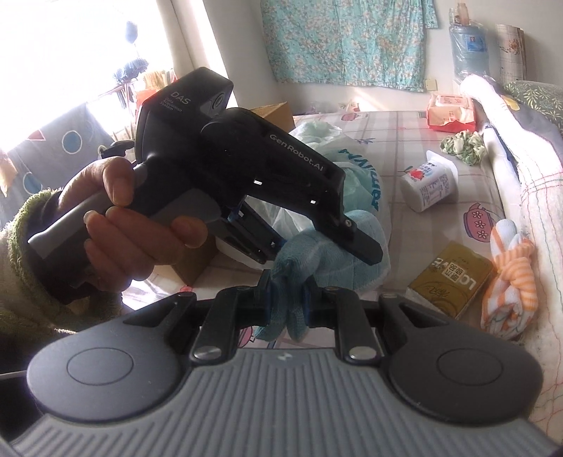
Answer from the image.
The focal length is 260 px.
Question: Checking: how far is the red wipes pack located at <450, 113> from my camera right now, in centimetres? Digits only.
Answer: 44.5

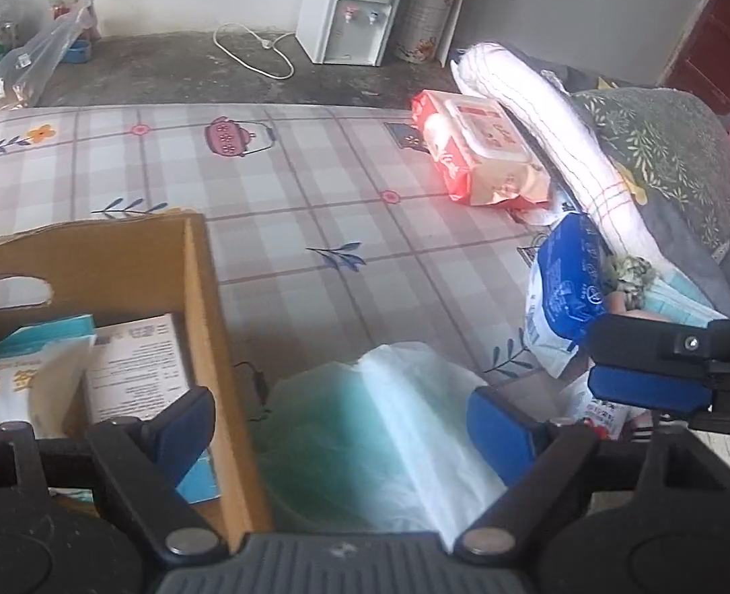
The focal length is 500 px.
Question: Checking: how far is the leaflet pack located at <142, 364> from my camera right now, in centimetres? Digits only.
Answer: 29.7

